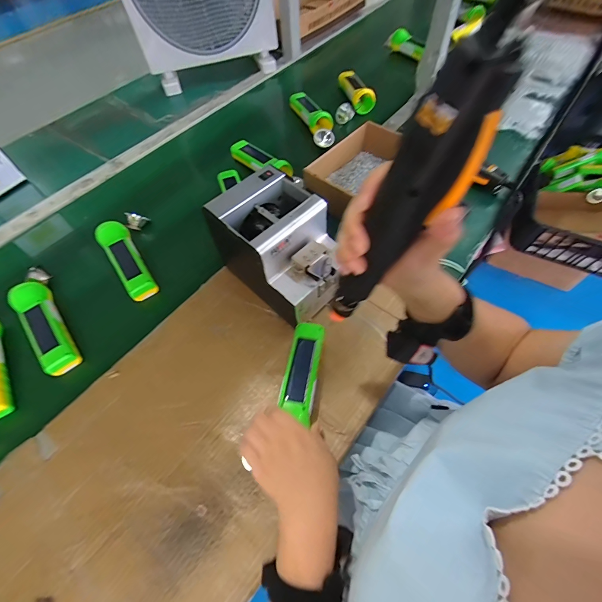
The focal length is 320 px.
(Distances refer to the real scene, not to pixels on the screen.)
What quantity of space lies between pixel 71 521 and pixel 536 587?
46.1cm

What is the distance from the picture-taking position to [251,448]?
0.340 metres

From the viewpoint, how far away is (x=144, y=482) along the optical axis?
389 mm

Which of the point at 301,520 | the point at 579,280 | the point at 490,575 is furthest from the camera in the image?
the point at 579,280

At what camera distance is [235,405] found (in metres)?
0.437

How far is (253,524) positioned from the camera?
36.5 cm

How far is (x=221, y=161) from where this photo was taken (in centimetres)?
112.9

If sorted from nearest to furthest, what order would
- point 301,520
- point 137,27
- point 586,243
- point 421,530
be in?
point 421,530
point 301,520
point 137,27
point 586,243

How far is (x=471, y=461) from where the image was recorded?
0.749ft

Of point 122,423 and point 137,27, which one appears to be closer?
point 122,423

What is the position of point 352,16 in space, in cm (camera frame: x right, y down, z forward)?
(18.6, -102.8, 114.0)

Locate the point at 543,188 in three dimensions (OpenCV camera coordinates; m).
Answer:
(0.849, -0.394, 1.105)

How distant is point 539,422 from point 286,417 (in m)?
0.237

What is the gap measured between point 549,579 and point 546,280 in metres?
1.351

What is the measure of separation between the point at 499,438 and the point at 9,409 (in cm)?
60.0

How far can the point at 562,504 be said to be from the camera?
0.184m

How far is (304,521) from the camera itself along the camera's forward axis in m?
0.288

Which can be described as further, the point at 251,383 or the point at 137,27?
the point at 137,27

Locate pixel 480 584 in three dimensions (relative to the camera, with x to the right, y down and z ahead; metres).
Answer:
(0.101, 0.160, 0.178)

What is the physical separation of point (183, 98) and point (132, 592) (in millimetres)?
1055

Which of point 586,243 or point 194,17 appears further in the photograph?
point 586,243

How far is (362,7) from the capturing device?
110.3 centimetres

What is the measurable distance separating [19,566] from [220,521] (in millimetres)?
225
